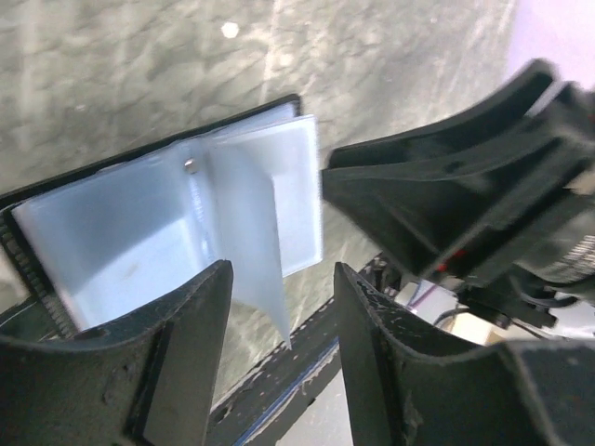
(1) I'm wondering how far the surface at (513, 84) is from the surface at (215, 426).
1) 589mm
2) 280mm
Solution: 2
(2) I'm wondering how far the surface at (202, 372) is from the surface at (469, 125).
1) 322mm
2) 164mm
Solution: 2
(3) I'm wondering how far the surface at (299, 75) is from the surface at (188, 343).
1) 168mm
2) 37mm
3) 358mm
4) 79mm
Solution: 1
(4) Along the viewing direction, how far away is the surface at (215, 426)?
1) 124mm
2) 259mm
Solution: 2
